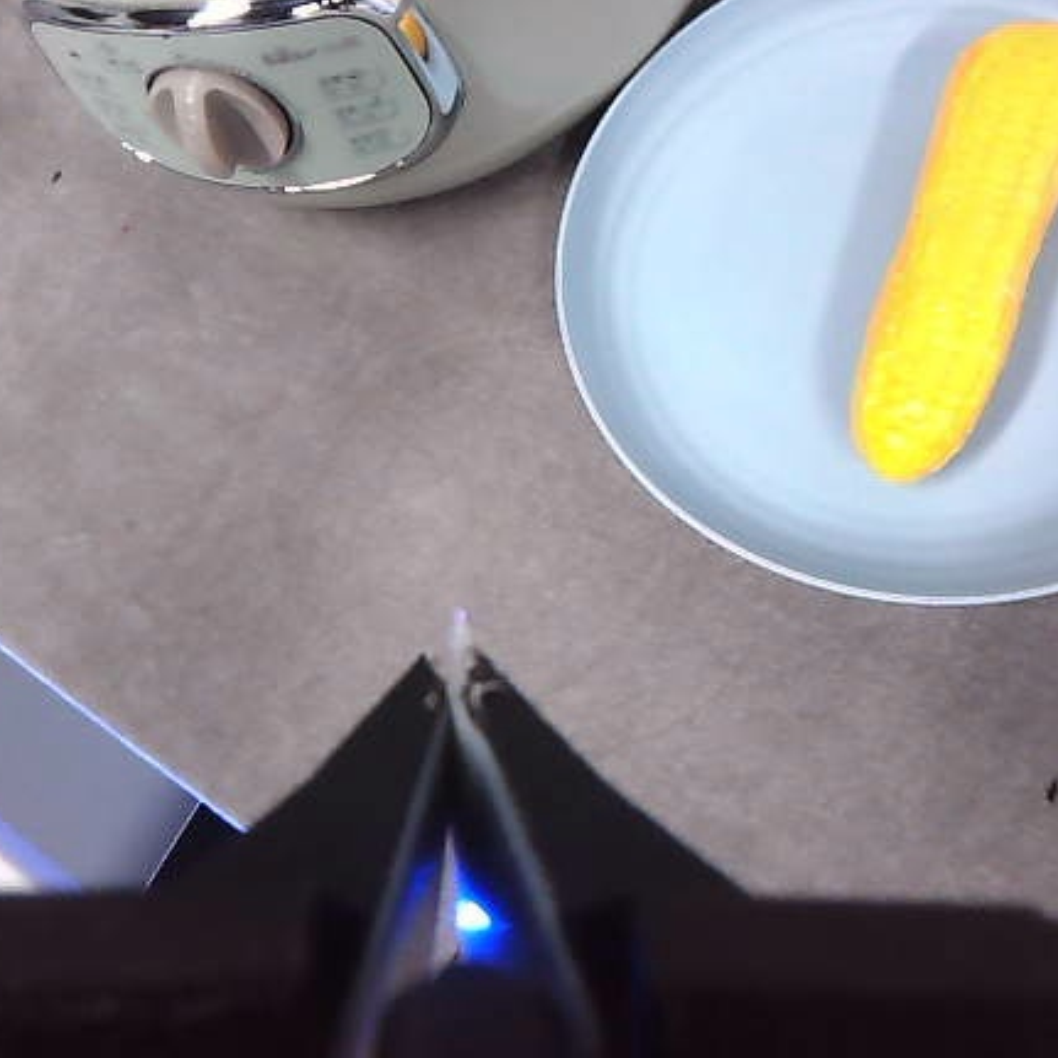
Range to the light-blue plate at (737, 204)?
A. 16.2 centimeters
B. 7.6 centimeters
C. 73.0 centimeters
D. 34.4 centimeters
D. 34.4 centimeters
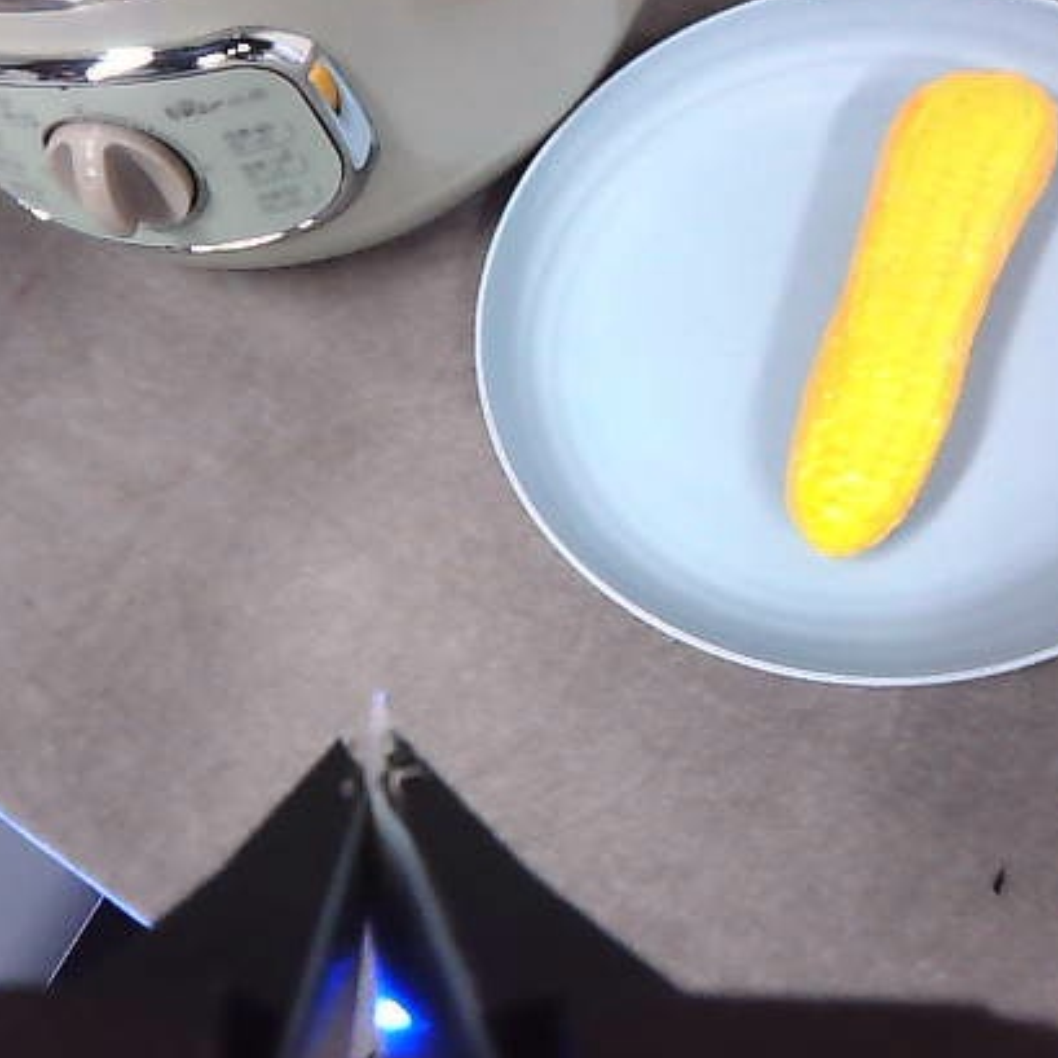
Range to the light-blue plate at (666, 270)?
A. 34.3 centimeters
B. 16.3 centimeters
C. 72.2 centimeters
A. 34.3 centimeters
